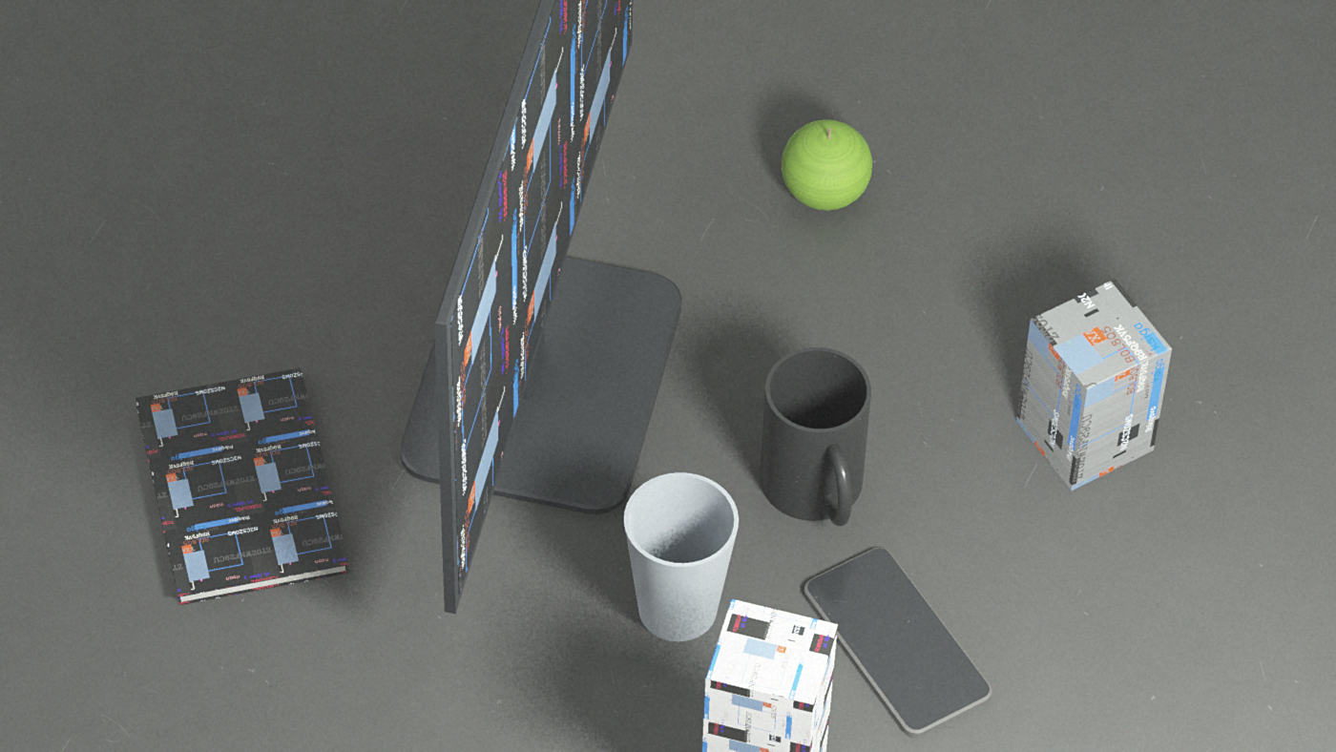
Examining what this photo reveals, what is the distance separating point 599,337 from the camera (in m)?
3.367

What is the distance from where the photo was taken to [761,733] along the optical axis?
3.018 metres

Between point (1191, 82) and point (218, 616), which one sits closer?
point (218, 616)

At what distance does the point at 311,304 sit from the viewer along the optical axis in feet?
11.130

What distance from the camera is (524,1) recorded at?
3575 mm

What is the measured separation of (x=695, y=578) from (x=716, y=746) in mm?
145

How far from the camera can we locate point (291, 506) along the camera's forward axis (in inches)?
128.75

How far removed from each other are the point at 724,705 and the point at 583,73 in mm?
497

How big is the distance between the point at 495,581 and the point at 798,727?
13.16 inches

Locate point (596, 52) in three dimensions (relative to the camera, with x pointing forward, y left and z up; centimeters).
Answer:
(327.5, 5.1, 23.2)

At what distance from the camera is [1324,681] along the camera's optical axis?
321.2 cm

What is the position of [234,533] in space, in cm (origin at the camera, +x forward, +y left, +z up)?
(325.5, 30.9, -11.3)

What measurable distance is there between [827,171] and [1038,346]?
0.828 ft

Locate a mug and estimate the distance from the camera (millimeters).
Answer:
[815, 434], 3200 millimeters

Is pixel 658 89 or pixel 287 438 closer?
pixel 287 438

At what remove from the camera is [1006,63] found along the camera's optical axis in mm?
3547

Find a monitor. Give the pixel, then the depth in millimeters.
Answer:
(539, 313), 3246 millimeters

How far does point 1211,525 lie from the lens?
3290mm

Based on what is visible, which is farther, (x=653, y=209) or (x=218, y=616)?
(x=653, y=209)
